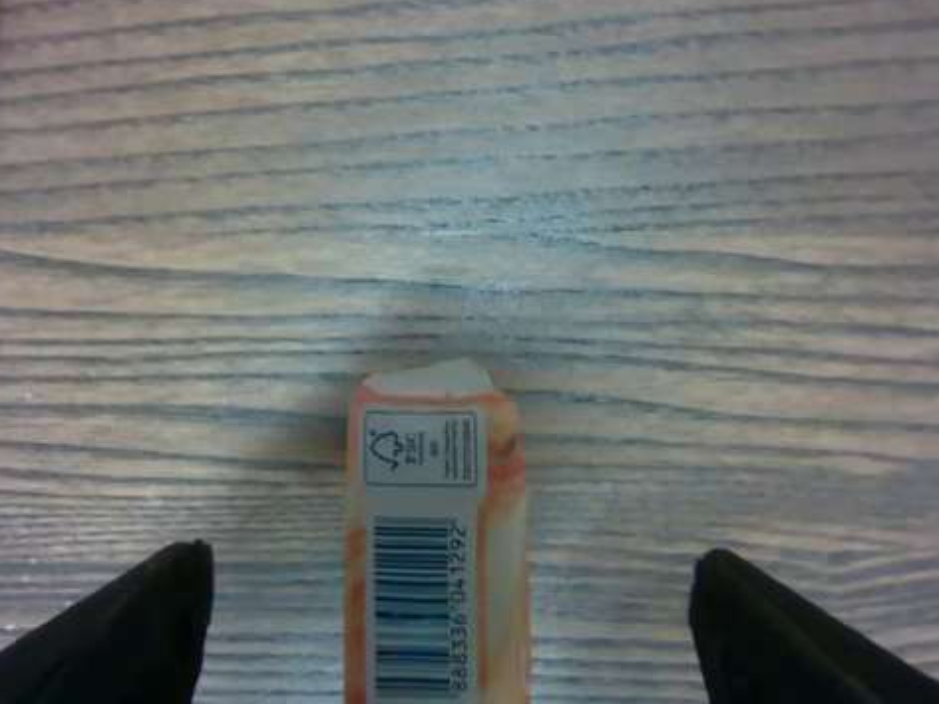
In a straight line, how far is the barcode at (414, 541) from the fingertips? Use m.
Answer: 0.010 meters
